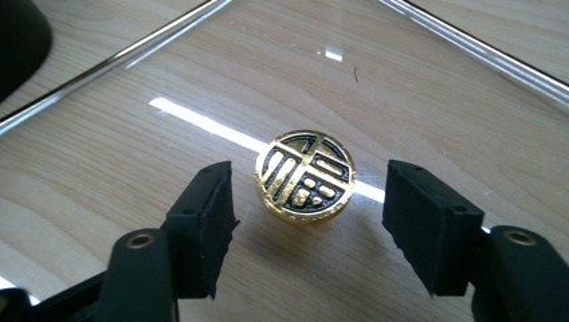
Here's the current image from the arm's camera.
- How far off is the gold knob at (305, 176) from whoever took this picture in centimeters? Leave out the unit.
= 10.4
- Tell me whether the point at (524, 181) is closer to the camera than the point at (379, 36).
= yes
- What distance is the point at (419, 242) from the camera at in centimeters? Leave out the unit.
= 7.7
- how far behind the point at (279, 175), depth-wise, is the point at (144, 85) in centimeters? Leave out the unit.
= 4.6
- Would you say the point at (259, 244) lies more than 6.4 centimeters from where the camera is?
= yes
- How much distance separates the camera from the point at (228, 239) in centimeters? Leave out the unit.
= 8.8
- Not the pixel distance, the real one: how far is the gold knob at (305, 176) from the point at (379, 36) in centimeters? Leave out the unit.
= 10.8
